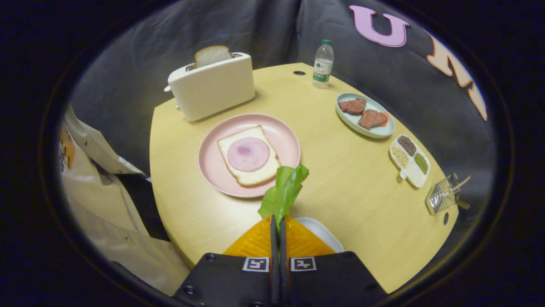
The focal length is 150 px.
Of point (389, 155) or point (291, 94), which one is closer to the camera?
point (389, 155)

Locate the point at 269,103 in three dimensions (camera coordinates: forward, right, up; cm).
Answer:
(42.1, -1.0, 17.0)

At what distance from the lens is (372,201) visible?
0.802 feet

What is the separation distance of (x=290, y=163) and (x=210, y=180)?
15.5cm

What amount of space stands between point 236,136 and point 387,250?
437mm

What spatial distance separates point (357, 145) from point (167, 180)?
46.9 centimetres

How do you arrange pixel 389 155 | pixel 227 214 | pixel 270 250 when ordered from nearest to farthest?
pixel 270 250
pixel 227 214
pixel 389 155

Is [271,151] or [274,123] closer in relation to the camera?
[271,151]

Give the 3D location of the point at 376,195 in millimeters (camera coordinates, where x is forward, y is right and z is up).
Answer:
(251, 222, -103)

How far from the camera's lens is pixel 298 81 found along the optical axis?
519 millimetres

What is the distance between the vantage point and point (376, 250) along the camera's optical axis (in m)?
0.178

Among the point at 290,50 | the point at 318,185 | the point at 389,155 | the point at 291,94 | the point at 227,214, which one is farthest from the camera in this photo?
the point at 290,50

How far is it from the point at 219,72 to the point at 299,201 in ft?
1.197

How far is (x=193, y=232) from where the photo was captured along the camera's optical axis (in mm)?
212

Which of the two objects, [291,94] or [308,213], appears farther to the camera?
[291,94]

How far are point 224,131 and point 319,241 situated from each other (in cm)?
31.3

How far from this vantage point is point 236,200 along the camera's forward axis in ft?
0.837

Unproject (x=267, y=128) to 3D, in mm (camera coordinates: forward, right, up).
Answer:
(334, -11, 65)

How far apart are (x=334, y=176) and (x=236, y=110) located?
0.326m

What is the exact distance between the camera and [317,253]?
0.071 metres

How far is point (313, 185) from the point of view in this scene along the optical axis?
272 millimetres

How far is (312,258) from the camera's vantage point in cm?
6.0

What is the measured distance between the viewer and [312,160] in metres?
0.305
